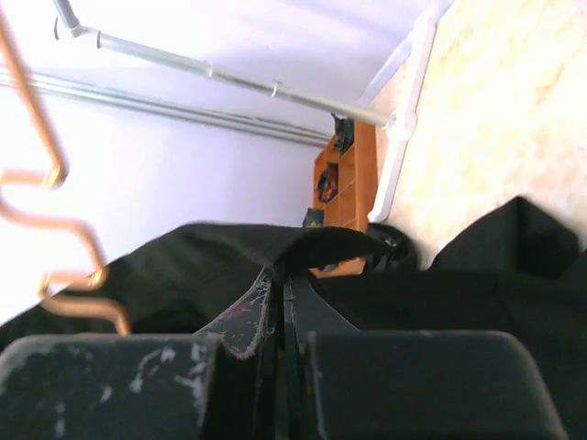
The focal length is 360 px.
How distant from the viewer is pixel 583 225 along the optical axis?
0.335m

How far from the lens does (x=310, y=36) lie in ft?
2.333

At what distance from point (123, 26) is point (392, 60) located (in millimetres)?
545

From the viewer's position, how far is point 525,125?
41.2cm

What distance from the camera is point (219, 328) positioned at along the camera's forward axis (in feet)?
0.274

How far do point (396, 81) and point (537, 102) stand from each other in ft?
1.198

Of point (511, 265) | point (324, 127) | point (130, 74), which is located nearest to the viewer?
point (511, 265)

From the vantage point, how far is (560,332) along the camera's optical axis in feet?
0.952

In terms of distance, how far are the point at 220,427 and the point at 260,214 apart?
0.894 meters

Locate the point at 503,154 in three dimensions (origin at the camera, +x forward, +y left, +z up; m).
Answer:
(0.438, -0.258, 0.084)

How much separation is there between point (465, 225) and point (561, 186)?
134mm

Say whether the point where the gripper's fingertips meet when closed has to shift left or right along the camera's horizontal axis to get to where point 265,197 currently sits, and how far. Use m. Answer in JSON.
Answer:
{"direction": "left", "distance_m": 0.069}

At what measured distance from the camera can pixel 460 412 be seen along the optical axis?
1.19 inches

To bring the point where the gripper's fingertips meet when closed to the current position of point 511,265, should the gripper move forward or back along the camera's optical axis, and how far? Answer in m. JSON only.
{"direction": "forward", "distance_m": 0.208}

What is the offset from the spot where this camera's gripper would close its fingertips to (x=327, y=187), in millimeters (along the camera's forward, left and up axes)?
(669, -82, 101)

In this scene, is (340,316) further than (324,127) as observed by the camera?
No

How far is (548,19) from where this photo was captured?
0.404 m

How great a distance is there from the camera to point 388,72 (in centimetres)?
76.1

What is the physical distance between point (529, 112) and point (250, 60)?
566 millimetres

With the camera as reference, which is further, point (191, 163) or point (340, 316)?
point (191, 163)

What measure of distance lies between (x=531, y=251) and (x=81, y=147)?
889mm

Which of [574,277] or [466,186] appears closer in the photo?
[574,277]

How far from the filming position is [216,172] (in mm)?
914

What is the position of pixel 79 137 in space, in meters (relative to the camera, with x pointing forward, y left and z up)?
(0.827, 0.498, 0.200)

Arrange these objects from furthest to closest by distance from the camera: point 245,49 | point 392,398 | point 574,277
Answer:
point 245,49, point 574,277, point 392,398

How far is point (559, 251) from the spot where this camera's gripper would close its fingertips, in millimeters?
319

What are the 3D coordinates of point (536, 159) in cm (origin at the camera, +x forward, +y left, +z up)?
(39.3, -26.9, 7.1)
